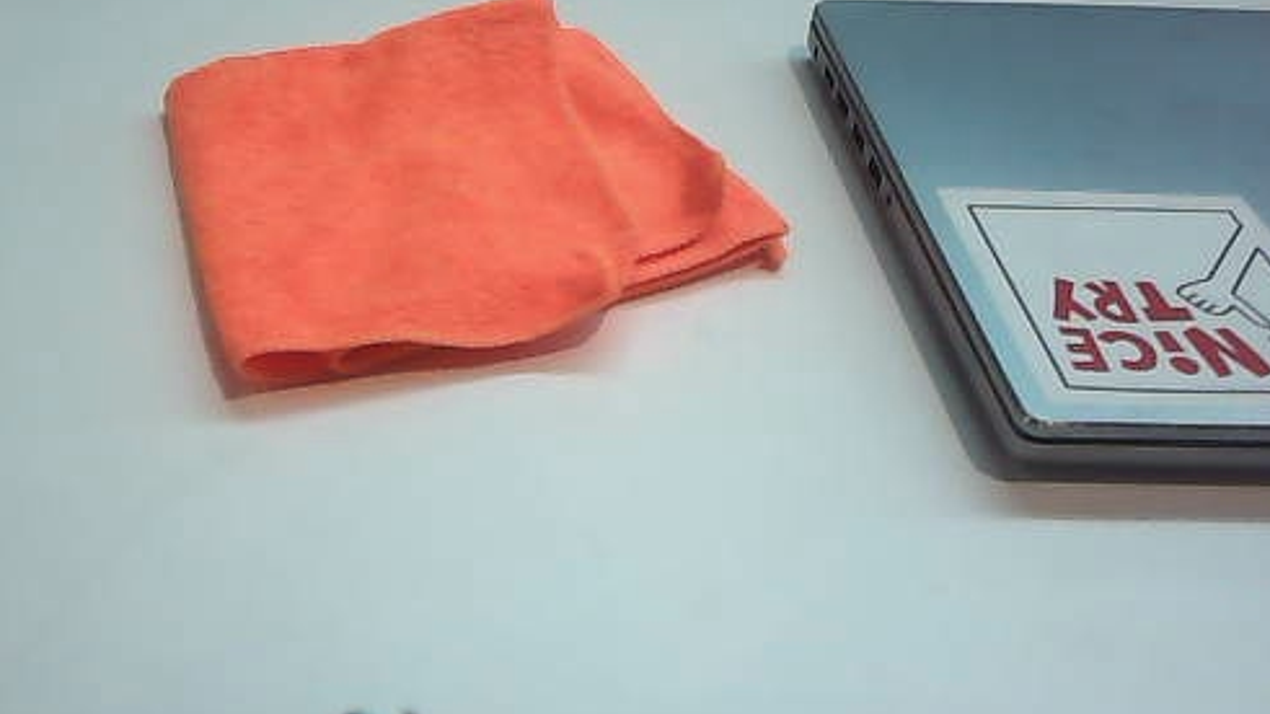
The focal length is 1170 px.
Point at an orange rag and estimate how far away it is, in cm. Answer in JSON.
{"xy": [448, 182], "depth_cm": 35.3}
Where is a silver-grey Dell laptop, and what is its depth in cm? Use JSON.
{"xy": [1095, 213], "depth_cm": 33.8}
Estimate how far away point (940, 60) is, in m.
0.408
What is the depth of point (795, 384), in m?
0.306
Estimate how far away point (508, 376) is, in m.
0.306
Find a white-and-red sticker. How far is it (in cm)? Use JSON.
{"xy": [1136, 314], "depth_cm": 30.2}
